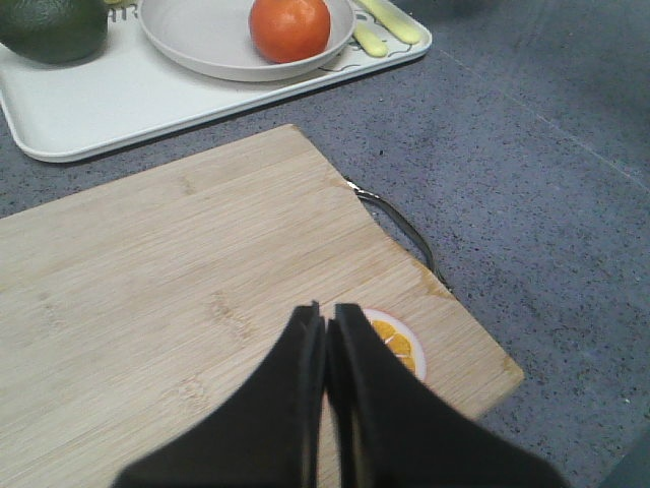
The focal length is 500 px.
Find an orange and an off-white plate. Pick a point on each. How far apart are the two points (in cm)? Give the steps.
Orange: at (289, 29), depth ≈ 41.0 cm
Off-white plate: at (201, 35), depth ≈ 47.7 cm
Gap in the image plane ≈ 9.1 cm
Depth gap = 47.7 − 41.0 = 6.7 cm
Total distance = √(gap in the image plane² + depth gap²) = √(9.1² + 6.7²) = 11.3 cm
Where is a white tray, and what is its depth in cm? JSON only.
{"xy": [68, 114], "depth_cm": 38.5}
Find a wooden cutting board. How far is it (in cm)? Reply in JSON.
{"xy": [152, 284], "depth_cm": 27.9}
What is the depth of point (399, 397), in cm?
7.8
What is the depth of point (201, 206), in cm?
32.0
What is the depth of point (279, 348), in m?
0.098
